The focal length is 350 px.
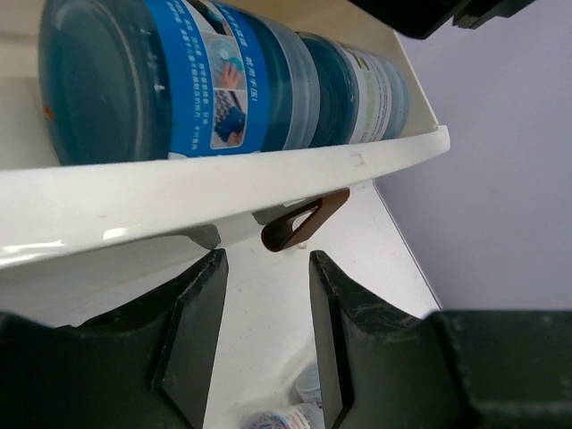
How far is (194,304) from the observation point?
9.2 cm

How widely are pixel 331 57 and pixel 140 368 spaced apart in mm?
144

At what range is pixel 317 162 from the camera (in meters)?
0.132

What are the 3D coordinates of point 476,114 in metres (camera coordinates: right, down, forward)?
(0.312, -0.163, 0.549)

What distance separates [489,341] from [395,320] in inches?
1.76

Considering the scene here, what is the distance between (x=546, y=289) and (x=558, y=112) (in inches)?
11.02

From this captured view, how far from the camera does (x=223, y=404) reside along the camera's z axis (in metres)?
0.292

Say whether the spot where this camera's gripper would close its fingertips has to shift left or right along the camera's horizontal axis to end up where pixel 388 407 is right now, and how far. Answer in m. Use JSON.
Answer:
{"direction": "right", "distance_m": 0.020}

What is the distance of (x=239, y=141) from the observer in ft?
0.390

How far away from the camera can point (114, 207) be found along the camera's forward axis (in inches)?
3.18

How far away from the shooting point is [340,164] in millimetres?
141

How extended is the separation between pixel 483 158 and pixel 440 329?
0.625 m

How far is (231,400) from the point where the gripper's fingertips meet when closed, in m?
0.206

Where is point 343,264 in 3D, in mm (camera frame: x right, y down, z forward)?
(86, 63, 472)

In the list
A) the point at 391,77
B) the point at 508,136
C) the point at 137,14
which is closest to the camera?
the point at 137,14

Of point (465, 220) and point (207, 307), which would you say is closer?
point (207, 307)

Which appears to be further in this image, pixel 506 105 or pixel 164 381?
pixel 506 105

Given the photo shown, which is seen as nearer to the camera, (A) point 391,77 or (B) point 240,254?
(A) point 391,77

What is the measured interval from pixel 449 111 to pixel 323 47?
499mm

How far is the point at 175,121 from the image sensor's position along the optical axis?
10.6 cm

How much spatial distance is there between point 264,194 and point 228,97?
33 mm

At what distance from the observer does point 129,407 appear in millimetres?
60

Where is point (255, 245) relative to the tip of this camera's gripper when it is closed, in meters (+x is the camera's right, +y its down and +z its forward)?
(-0.021, 0.013, 0.233)

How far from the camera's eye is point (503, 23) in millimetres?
497

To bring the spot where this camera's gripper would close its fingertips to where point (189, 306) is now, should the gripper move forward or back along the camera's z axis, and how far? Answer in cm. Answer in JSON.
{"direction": "back", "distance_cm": 6.2}

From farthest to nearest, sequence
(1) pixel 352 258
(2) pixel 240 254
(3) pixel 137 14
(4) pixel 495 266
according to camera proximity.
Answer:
(4) pixel 495 266 → (1) pixel 352 258 → (2) pixel 240 254 → (3) pixel 137 14

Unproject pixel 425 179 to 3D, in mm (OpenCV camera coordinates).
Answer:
(261, -69, 622)
